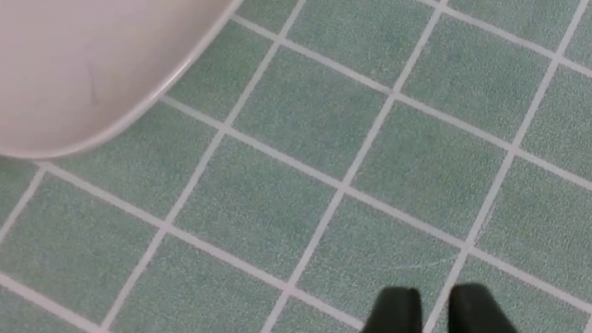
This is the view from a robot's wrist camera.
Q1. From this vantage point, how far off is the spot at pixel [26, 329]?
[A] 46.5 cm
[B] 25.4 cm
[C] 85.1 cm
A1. [B] 25.4 cm

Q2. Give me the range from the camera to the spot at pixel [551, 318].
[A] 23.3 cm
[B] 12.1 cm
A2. [A] 23.3 cm

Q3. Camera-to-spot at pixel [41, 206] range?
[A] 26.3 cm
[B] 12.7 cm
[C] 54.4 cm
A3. [A] 26.3 cm

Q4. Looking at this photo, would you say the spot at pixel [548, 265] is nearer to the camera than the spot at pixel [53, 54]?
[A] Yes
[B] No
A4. [A] Yes

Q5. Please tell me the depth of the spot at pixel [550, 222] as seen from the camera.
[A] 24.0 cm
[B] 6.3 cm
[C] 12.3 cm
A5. [A] 24.0 cm

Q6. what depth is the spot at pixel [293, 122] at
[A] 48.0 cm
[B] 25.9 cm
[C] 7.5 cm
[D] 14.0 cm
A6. [B] 25.9 cm

